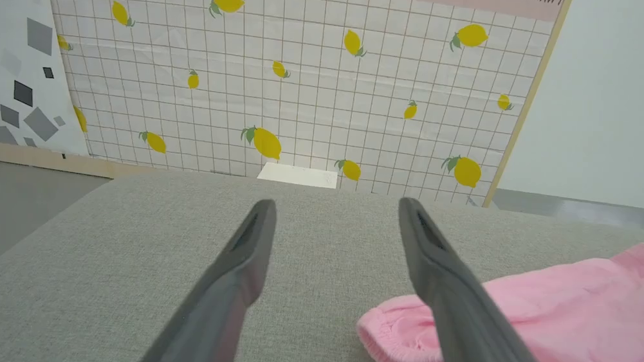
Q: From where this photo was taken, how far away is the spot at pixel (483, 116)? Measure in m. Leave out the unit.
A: 0.837
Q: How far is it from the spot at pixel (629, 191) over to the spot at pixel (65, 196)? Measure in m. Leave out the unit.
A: 1.880
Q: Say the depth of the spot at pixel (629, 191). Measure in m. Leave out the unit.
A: 1.069
